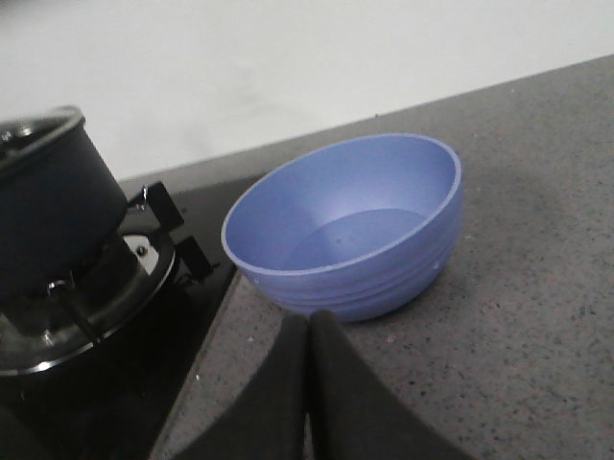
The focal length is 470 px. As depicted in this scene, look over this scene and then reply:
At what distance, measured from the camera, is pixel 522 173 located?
0.365 m

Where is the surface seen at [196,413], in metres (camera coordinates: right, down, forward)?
(-0.067, 0.113, 0.276)

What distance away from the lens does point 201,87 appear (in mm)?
594

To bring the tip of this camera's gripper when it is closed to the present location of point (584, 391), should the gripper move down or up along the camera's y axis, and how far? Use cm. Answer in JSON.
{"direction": "down", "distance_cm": 4.5}

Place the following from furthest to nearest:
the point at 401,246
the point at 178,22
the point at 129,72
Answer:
the point at 129,72 > the point at 178,22 > the point at 401,246

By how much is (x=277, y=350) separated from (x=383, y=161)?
26.1 centimetres

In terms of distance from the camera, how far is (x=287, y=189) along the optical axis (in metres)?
0.348

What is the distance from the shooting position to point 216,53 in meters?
0.567

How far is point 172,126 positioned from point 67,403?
1.325ft

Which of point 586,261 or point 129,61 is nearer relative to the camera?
point 586,261

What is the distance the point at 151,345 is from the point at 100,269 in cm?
8.1

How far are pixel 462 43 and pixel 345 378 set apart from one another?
521 millimetres

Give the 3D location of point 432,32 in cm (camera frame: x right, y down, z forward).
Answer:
(13.4, -20.7, 52.1)

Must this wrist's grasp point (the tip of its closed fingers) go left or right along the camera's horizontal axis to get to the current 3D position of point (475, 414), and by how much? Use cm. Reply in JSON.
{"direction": "right", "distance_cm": 7.6}

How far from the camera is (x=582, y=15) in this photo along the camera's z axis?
492 millimetres

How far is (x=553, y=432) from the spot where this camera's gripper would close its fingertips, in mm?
146

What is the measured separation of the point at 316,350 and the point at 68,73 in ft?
2.099

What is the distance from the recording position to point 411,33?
1.723 feet

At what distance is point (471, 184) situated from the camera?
37.7 cm

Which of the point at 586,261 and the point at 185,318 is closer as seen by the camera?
the point at 586,261

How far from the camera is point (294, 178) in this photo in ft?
1.145

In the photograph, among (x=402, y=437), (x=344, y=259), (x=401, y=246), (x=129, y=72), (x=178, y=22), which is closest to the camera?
(x=402, y=437)

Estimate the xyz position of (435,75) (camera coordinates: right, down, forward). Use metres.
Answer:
(0.144, -0.168, 0.547)

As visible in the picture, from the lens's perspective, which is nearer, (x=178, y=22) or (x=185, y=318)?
(x=185, y=318)

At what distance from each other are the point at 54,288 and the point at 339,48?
1.281 feet

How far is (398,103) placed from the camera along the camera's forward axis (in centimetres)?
57.2

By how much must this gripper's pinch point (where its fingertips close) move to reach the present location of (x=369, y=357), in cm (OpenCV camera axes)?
(3.3, 4.7, 15.0)
